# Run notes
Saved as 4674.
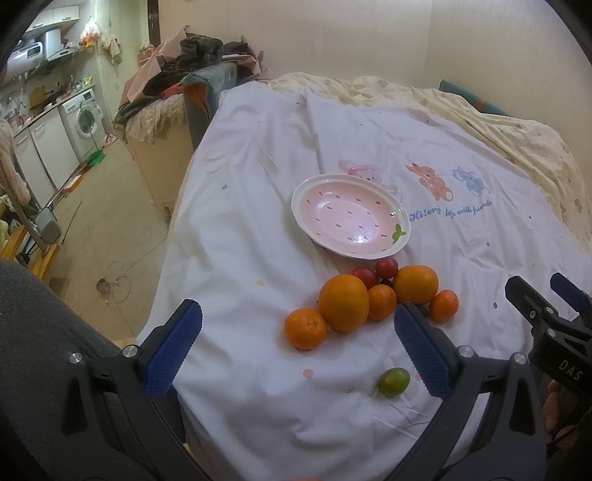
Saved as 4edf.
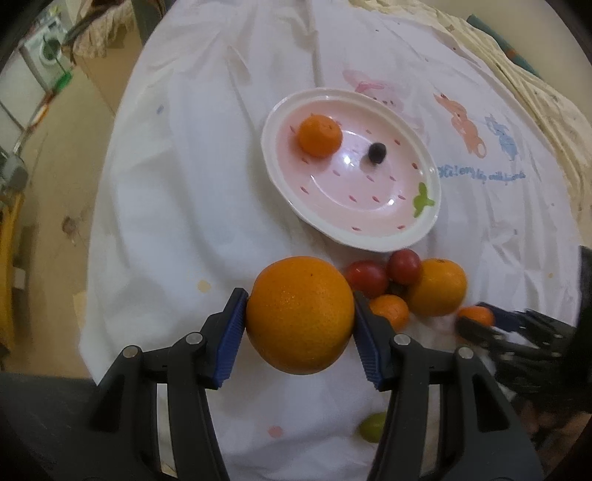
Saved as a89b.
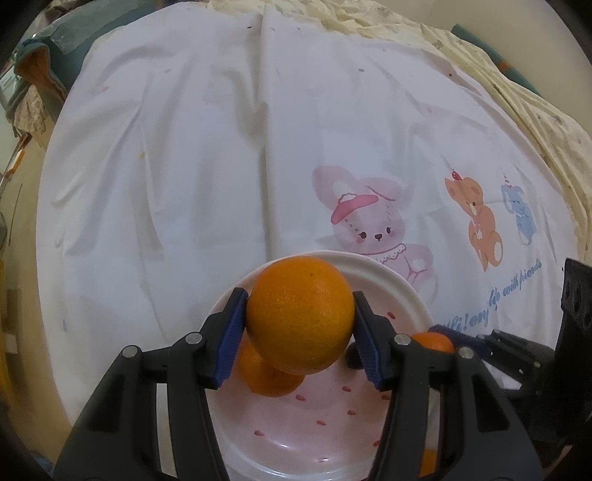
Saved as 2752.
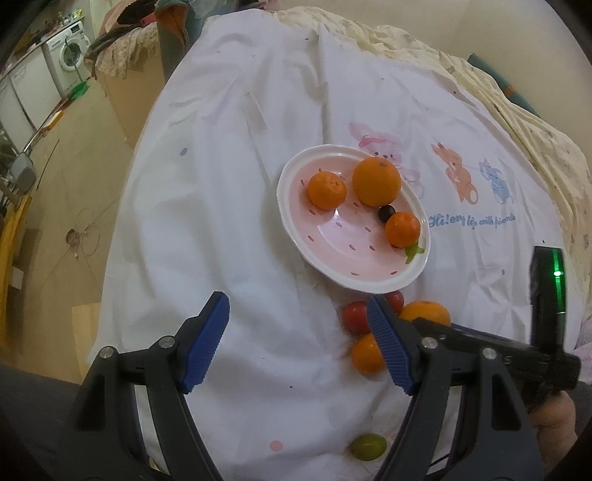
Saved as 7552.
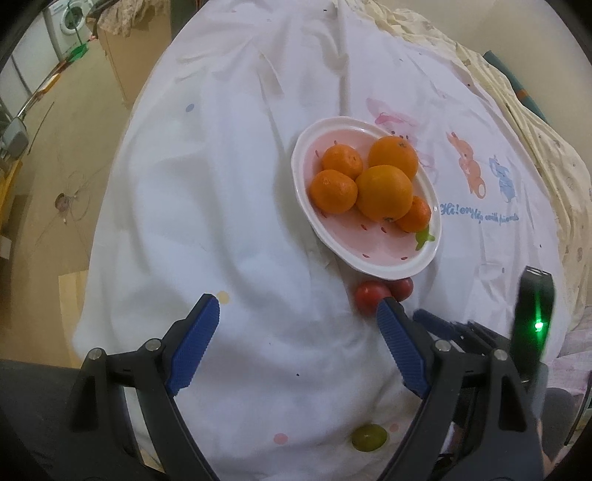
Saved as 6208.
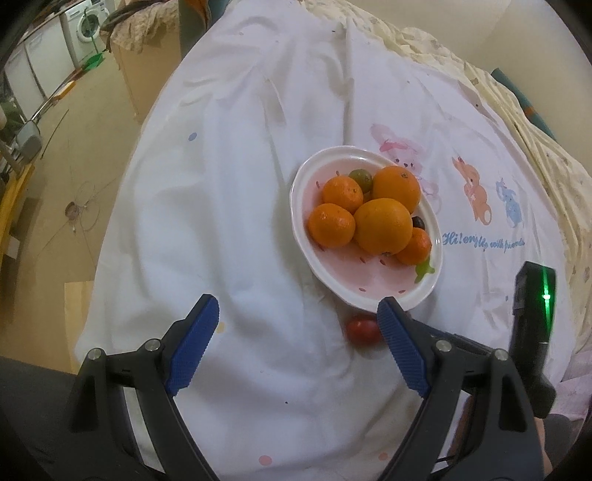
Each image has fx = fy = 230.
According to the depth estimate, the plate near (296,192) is 21.5cm from the camera.
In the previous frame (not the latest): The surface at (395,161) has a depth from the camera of 22.6cm.
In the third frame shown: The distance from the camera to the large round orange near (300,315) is 8.8cm.
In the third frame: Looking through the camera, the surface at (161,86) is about 21.2cm away.
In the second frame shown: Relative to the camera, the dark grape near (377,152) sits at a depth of 22.4cm.
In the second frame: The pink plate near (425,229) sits 19.5cm from the camera.
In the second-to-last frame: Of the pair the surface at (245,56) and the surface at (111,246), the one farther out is the surface at (245,56).
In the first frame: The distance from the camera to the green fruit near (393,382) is 17.6cm.
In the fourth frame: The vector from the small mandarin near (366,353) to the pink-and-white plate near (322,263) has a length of 9.5cm.
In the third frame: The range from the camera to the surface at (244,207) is 18.3cm.
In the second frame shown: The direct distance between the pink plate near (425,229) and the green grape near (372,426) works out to 18.5cm.
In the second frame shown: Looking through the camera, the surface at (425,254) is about 21.4cm away.
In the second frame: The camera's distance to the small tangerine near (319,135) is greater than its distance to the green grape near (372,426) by 6.7cm.
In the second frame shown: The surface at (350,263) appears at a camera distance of 19.1cm.
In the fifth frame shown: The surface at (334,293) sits 19.8cm from the camera.
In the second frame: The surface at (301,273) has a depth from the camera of 10.0cm.
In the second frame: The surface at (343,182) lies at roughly 22.2cm from the camera.
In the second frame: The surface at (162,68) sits 20.6cm from the camera.
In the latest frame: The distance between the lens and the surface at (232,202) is 19.6cm.
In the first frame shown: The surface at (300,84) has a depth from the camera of 82.6cm.
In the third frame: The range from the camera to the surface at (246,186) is 18.9cm.
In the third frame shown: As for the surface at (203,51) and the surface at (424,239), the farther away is the surface at (203,51).
